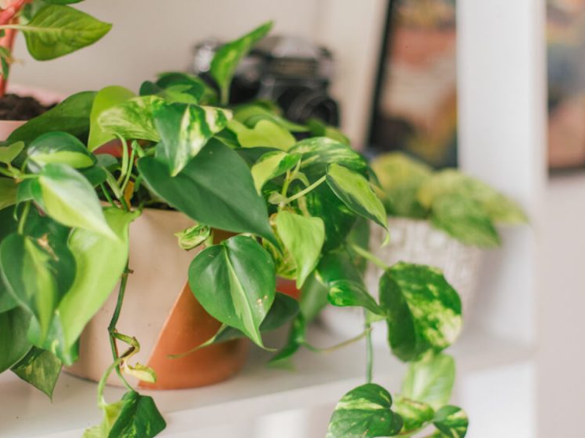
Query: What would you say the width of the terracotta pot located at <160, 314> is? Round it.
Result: approximately 13 centimeters
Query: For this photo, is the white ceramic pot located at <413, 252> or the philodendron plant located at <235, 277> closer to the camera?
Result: the philodendron plant
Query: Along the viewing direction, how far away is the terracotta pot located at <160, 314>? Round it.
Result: approximately 83 centimeters
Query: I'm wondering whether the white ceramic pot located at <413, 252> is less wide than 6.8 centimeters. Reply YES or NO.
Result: NO
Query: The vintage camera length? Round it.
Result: approximately 14 centimeters
